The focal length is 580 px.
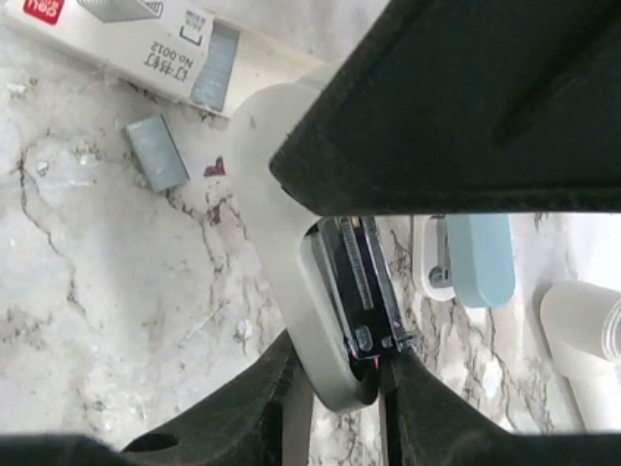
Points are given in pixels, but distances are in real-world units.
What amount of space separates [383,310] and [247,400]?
0.132 ft

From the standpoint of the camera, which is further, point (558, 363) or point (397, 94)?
point (558, 363)

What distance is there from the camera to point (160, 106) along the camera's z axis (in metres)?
0.205

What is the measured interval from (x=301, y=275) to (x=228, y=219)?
0.112 metres

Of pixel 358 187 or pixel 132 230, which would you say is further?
pixel 132 230

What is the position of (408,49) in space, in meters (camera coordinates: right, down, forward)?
(0.013, -0.024, 0.076)

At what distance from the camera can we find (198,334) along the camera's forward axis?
0.218 meters

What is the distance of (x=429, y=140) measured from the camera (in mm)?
80

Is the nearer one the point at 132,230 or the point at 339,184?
the point at 339,184

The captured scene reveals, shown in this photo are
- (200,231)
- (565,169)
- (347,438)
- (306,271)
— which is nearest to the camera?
(565,169)

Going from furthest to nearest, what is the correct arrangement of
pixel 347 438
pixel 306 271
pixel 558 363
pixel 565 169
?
pixel 558 363 → pixel 347 438 → pixel 306 271 → pixel 565 169

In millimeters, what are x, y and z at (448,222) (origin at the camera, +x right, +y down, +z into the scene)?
(58, -4, 238)

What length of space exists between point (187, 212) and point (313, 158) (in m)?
0.131

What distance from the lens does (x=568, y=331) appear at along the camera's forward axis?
0.272m

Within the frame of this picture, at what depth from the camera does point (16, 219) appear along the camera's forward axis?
0.189 meters

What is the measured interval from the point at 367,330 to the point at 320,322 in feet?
0.045

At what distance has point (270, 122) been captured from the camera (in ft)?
0.359

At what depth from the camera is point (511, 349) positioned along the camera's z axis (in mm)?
292

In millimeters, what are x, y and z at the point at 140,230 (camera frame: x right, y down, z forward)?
(-58, -1, 206)

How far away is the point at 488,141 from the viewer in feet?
0.252

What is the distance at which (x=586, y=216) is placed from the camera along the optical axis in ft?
1.014

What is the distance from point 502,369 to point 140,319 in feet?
0.606

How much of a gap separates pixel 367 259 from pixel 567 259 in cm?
22.3
